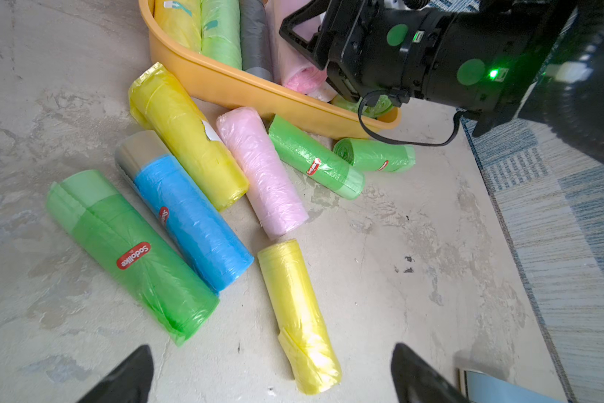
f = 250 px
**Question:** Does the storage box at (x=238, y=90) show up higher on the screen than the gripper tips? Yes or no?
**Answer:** Yes.

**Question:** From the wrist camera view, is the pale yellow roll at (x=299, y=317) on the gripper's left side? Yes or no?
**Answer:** No

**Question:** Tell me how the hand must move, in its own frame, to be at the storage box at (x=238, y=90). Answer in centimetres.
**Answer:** The fingertips will meet the storage box at (x=238, y=90) after a gripper-frame move of 3.7 cm to the left, 8.0 cm up and 22.8 cm forward.

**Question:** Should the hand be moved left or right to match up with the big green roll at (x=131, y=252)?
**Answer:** Confirmed: left.

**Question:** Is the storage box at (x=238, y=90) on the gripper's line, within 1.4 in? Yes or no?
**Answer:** No

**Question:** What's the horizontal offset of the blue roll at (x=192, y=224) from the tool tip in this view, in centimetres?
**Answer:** Looks like 7.0 cm to the left.

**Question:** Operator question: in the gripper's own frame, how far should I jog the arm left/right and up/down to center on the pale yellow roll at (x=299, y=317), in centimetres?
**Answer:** Move the gripper 2.4 cm to the right and 9.7 cm down.

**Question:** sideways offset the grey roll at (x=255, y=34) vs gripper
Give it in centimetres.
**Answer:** My estimate is 2.1 cm to the left.

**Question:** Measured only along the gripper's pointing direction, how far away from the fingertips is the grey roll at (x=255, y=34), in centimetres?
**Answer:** Roughly 29.6 cm.

